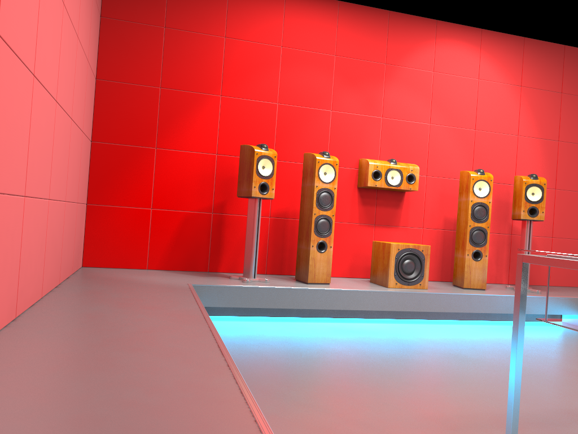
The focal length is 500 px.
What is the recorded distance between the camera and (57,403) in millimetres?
1204

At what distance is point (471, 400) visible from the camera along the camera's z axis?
2.19m

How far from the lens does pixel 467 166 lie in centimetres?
489

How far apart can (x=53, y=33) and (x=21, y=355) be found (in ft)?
5.06

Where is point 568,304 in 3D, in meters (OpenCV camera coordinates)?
(2.38, 0.75, 4.26)

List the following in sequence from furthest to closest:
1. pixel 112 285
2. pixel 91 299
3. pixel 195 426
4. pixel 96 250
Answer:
pixel 96 250
pixel 112 285
pixel 91 299
pixel 195 426

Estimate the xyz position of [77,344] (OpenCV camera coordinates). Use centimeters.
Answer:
(-73, 44, 173)

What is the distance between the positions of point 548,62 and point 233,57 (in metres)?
3.26

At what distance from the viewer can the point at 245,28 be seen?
14.1 feet

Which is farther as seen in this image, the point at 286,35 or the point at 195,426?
the point at 286,35

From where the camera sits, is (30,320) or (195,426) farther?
(30,320)

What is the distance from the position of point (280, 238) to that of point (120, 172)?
145 cm

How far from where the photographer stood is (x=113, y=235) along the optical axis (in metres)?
4.04

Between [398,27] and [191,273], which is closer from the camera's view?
[191,273]

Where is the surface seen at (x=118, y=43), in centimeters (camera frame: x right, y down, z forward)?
(-137, -140, 403)

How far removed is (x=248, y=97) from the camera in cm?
431

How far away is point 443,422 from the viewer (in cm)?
192

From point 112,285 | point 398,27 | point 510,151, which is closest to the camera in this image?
point 112,285

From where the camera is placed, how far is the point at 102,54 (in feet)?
13.1

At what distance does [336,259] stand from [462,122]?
6.05ft

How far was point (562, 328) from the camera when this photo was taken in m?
4.18

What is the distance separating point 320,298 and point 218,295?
2.47ft

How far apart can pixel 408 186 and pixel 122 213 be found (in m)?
2.47
